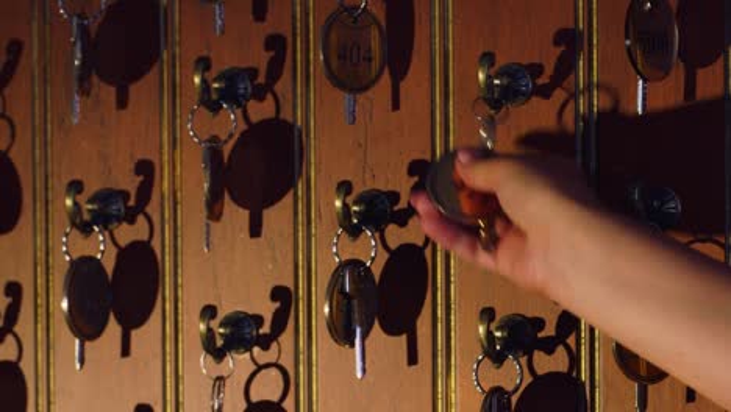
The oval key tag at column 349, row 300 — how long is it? Approximately 5.2cm.
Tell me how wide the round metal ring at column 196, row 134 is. Approximately 3.1cm.
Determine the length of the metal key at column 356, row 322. Approximately 6.5cm.
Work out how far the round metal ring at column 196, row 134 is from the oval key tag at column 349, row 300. Approximately 14.8cm.
